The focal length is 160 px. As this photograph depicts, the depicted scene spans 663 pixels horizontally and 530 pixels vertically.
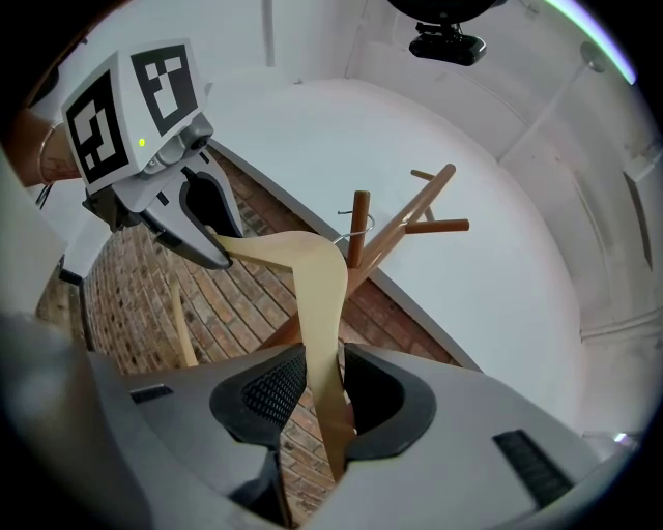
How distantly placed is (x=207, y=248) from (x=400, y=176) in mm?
604

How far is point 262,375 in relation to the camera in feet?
0.198

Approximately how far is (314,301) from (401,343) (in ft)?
1.567

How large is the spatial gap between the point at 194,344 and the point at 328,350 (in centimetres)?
57.6

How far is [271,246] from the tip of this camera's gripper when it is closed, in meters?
0.084

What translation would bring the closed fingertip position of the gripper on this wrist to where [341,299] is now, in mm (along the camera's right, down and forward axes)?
(14, -27, 6)

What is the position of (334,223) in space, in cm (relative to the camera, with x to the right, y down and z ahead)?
(0.7, -11.0, 41.5)

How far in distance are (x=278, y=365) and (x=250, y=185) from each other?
769 millimetres

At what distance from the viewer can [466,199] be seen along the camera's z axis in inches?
19.82

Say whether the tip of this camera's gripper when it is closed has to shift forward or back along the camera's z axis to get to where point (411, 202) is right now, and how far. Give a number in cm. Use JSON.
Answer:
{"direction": "forward", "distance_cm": 14.0}

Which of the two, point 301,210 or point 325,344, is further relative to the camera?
point 301,210

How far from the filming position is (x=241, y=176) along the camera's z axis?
64.6cm

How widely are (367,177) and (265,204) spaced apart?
1.338ft

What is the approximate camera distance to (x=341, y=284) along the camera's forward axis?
11.6 cm

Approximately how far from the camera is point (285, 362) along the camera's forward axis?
0.078 meters

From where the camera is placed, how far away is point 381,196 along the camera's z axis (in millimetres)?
457

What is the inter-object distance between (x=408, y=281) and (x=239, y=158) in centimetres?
74.2

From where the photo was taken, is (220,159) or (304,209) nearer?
(304,209)

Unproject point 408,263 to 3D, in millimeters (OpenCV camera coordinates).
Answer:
(205, -1, 392)

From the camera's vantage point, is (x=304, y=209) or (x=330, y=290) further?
(x=304, y=209)

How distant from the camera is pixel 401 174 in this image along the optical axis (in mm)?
502

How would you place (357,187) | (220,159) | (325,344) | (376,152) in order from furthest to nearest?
1. (220,159)
2. (376,152)
3. (357,187)
4. (325,344)

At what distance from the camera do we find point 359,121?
2.050 ft

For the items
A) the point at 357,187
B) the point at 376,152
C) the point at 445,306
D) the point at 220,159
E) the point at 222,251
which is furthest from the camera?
the point at 220,159

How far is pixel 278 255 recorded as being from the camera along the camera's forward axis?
0.126 m

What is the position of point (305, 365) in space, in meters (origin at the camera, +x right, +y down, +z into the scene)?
(-0.018, 0.069, 0.095)

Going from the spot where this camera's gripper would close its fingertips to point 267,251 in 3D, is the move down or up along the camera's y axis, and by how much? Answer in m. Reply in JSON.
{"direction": "up", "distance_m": 0.064}
